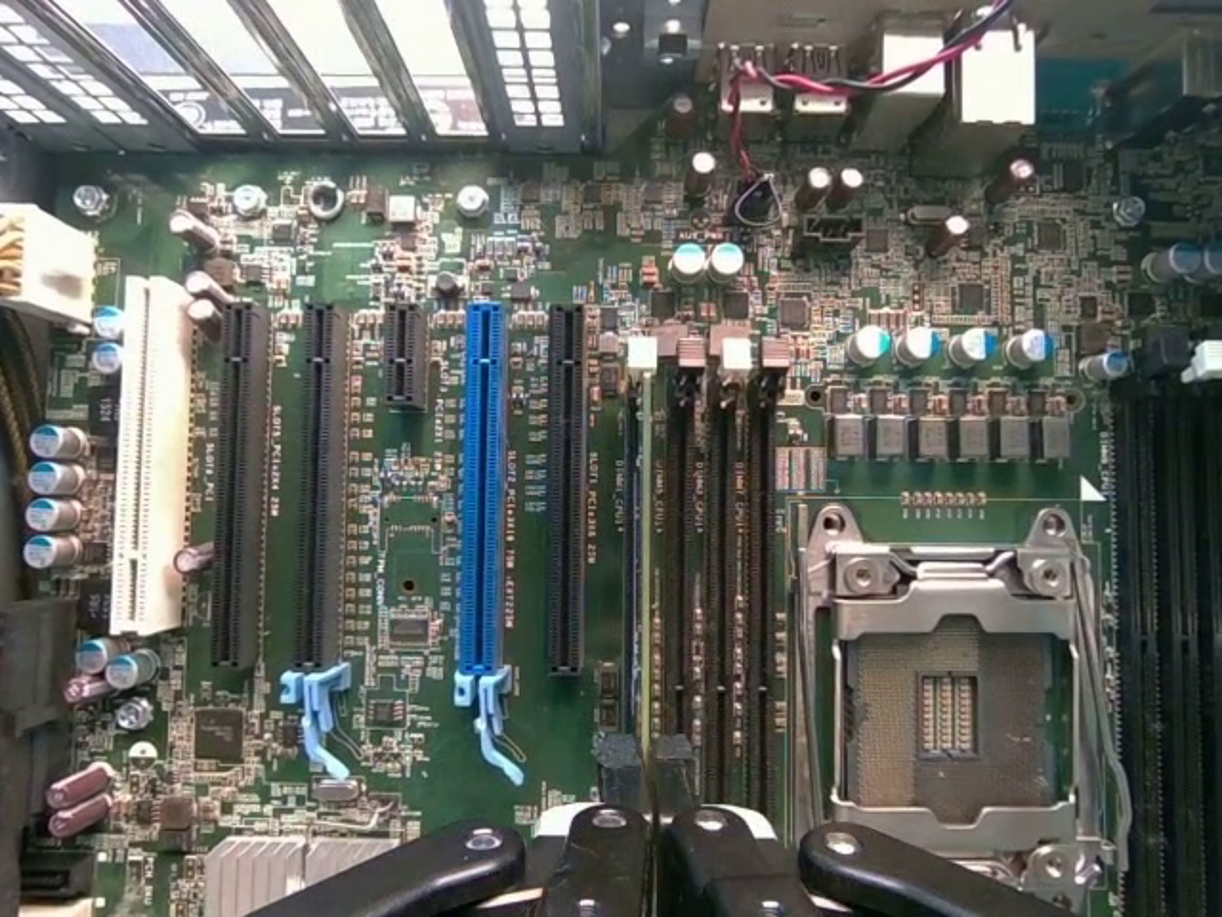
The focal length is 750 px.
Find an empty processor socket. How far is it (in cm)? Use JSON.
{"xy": [948, 709], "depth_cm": 18.6}
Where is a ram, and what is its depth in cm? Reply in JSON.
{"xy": [646, 554], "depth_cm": 18.2}
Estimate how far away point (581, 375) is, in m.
0.187
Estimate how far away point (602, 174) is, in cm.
19.7
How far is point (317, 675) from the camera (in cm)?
17.8
